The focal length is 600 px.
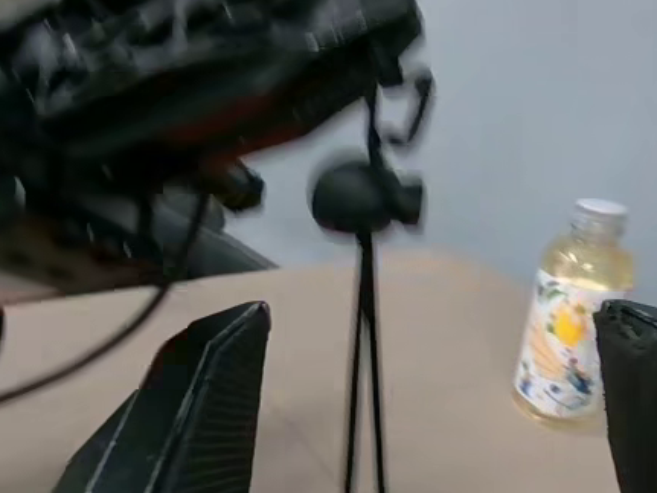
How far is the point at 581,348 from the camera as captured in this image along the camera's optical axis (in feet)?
1.370

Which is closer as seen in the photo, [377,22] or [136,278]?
[377,22]

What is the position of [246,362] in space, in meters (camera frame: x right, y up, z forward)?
(-0.012, -0.017, 0.088)

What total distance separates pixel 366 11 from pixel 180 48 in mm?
32

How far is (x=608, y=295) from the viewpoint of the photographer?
41.0cm

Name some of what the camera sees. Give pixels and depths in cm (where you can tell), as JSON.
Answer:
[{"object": "small round black stopper", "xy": [355, 196], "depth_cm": 10.7}, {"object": "thin dark cord", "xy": [369, 298]}]

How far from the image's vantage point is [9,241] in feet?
0.414

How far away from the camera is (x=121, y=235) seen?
135 millimetres

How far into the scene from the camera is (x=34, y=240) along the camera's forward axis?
0.127 metres

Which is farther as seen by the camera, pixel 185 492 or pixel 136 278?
pixel 136 278

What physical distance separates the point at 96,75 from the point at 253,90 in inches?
1.23

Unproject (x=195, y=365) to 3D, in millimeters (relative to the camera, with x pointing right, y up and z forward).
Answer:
(-16, -15, 75)

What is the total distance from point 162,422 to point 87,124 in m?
0.072

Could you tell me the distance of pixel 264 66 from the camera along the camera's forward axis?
0.333 feet

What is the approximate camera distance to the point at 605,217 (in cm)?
41.5

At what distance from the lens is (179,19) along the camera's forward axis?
0.358 ft

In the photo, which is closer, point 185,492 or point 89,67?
point 185,492
